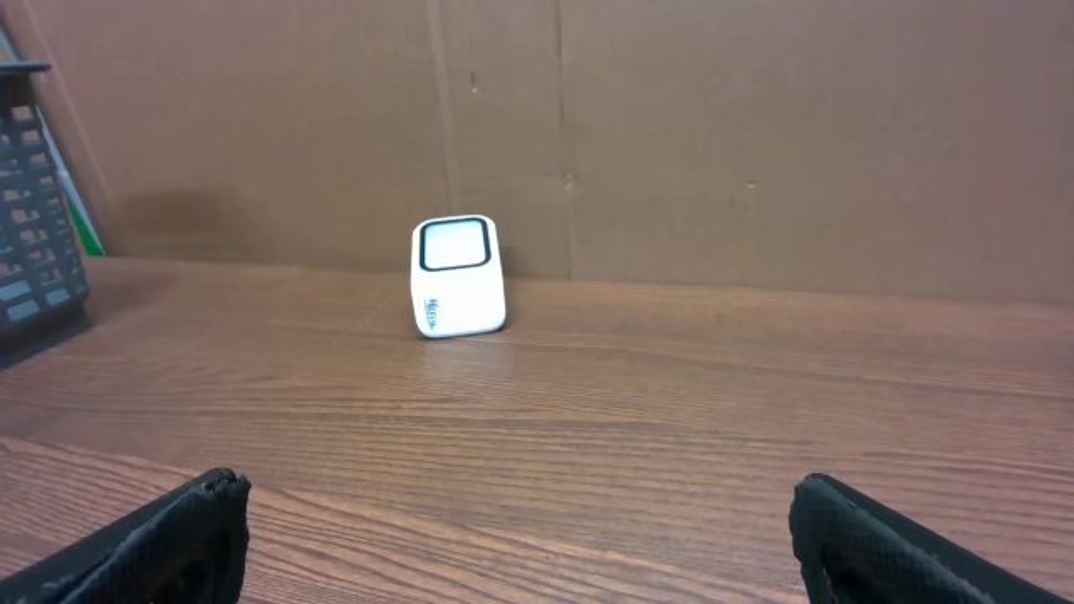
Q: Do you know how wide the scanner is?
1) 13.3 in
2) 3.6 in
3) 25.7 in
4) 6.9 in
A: 2
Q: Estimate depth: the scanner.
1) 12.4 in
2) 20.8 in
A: 2
